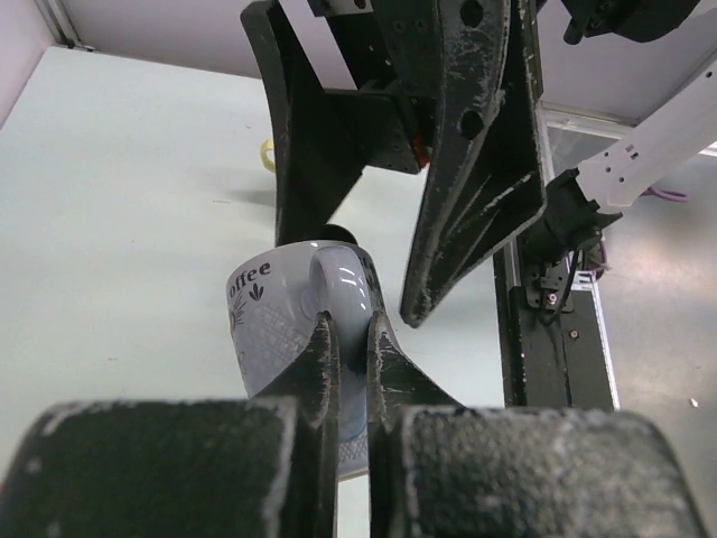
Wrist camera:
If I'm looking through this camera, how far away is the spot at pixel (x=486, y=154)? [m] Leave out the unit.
0.180
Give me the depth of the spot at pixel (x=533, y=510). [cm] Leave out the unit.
3.0
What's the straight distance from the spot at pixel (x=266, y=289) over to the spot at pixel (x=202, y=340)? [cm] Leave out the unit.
38.0
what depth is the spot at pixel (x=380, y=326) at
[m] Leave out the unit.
0.130
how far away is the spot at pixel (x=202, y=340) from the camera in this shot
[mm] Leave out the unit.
516
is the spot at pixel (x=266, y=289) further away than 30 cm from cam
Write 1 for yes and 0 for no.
0
